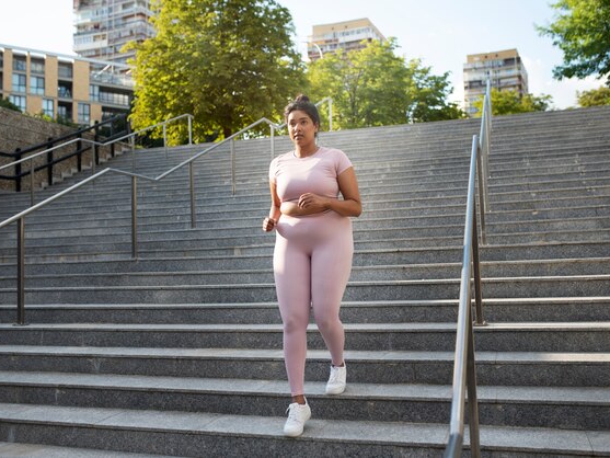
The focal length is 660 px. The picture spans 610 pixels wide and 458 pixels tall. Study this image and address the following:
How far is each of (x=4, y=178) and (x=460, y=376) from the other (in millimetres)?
10374

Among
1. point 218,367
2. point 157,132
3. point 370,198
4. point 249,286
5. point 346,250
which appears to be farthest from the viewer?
point 157,132

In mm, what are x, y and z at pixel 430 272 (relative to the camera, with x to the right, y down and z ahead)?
(977, 336, 5116)

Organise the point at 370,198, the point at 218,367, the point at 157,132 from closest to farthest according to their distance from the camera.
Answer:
the point at 218,367, the point at 370,198, the point at 157,132

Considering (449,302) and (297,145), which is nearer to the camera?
(297,145)

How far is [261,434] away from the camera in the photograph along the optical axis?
3273 millimetres

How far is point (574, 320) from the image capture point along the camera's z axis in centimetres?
415

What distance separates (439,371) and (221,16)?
2218 cm

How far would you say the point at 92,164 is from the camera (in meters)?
13.0

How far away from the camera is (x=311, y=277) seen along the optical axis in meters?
3.17

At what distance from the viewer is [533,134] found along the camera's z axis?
34.8 ft

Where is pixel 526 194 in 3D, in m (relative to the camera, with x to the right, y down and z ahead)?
(2.39, -0.37, 7.12)

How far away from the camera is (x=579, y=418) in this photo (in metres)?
3.15

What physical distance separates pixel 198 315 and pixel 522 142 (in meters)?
6.79

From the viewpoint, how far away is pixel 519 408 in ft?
10.6

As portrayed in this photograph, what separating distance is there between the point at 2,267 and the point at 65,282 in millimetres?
1150

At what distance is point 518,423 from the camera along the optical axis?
10.6 ft

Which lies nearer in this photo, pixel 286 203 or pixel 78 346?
pixel 286 203

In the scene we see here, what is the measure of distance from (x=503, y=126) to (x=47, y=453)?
9.86 meters

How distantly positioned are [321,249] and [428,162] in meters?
6.57

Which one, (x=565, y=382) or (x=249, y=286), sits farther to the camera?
(x=249, y=286)

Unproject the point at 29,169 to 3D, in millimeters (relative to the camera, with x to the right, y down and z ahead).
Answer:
(-5153, -1115, 12234)

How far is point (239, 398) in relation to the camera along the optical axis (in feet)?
12.2
